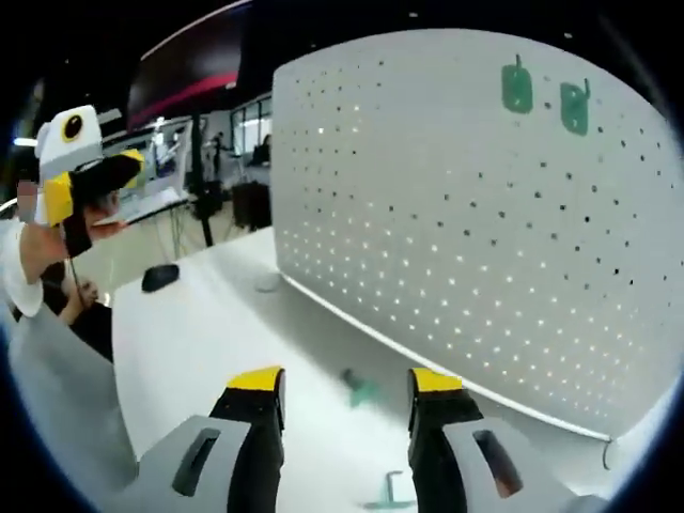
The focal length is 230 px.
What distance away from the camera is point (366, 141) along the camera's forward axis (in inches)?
8.08

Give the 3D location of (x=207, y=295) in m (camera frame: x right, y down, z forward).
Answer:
(-0.249, 0.055, 0.352)

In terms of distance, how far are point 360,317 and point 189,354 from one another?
250mm

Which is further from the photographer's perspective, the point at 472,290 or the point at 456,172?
the point at 472,290

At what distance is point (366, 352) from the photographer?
280mm

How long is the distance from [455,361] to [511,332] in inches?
3.17

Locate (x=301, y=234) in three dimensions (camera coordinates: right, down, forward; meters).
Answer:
(-0.065, -0.045, 0.329)

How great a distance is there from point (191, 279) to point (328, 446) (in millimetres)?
398

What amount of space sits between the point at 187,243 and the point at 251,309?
8.086 feet

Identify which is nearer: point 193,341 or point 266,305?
point 193,341

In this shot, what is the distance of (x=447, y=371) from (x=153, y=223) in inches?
149.38

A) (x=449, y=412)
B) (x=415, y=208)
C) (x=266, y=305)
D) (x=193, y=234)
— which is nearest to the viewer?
(x=449, y=412)

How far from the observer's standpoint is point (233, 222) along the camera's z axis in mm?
2809

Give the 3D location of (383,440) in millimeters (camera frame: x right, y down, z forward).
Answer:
(37, 176, 174)

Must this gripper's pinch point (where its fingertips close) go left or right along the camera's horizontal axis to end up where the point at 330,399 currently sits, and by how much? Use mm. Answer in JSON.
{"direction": "left", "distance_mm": 28}

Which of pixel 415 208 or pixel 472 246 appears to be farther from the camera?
pixel 415 208

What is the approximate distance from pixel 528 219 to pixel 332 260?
236 mm

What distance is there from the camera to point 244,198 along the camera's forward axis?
2.343 metres

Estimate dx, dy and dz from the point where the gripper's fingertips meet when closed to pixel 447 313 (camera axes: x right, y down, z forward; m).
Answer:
(0.094, -0.004, 0.089)

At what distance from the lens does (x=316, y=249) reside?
319 mm

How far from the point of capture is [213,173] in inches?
161.24

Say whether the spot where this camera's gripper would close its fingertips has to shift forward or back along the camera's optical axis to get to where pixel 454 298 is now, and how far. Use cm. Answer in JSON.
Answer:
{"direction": "forward", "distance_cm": 7.7}

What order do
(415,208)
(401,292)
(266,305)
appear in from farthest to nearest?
(266,305) → (401,292) → (415,208)

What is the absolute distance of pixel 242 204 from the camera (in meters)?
2.404

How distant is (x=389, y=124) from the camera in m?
0.181

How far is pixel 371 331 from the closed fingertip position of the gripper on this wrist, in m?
0.187

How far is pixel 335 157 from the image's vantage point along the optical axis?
0.782 ft
